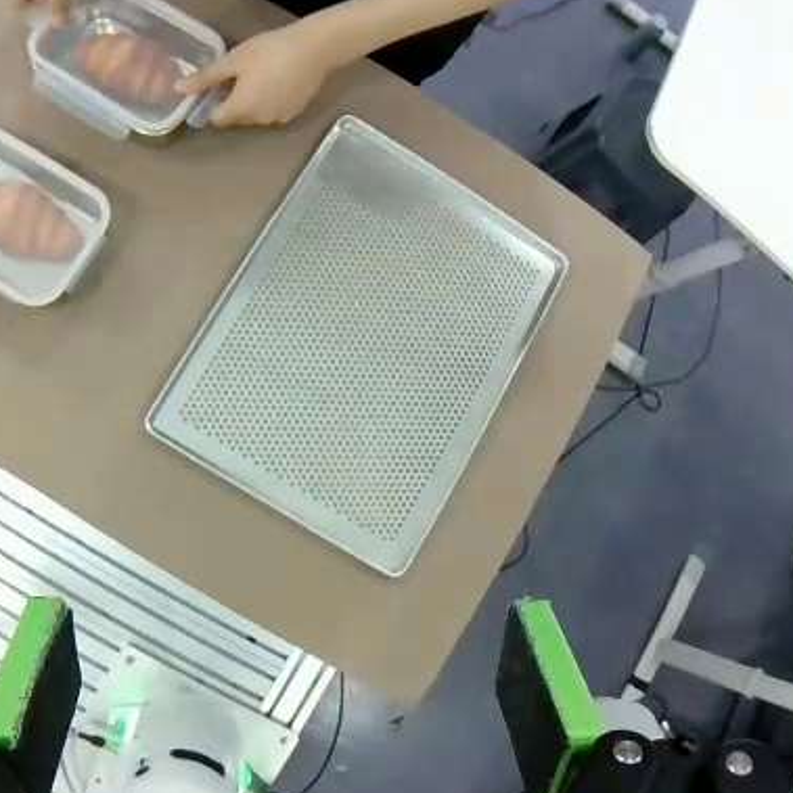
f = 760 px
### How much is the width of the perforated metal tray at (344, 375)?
Approximately 0.303 m

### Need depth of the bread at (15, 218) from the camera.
Approximately 0.707 m

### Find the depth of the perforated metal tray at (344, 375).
Approximately 0.778 m

